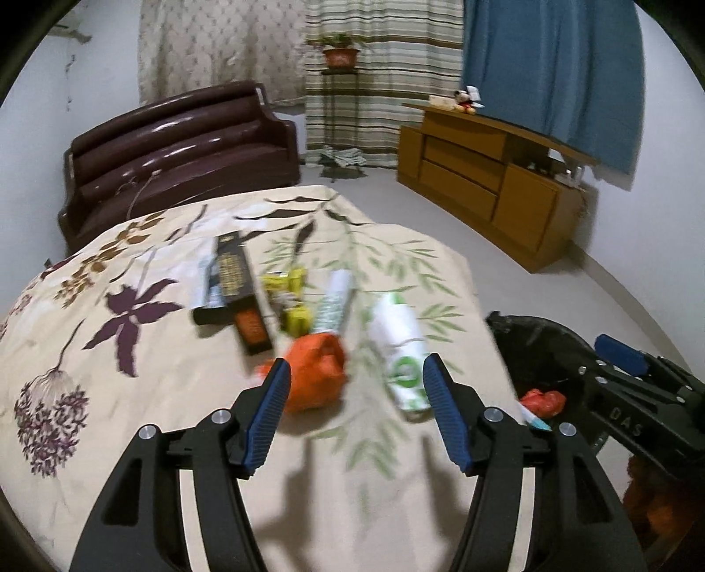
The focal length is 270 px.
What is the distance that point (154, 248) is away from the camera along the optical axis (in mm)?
279

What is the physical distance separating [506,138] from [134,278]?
1479 millimetres

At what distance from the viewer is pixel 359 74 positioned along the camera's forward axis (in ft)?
5.601

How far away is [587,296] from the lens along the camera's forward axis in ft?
3.633

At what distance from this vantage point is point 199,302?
0.185 meters

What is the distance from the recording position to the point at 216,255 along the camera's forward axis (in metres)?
0.181

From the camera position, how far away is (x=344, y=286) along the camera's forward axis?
0.217m

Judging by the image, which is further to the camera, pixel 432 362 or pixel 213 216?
pixel 213 216

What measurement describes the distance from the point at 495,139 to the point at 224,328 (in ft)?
4.783

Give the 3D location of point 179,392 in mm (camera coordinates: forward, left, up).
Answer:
(153, 126, -69)

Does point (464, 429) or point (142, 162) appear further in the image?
point (142, 162)

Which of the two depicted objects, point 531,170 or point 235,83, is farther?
point 235,83

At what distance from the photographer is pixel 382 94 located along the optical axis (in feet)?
6.052

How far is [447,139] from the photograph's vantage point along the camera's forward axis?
4.528 feet

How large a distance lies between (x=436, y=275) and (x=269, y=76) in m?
2.679

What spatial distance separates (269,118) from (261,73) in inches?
23.56

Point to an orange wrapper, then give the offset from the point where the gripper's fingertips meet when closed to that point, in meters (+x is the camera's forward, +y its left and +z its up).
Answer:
[315, 376], offset (0.007, 0.021, -0.008)

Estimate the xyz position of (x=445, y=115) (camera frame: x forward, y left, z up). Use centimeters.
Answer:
(130.5, -53.6, 109.2)
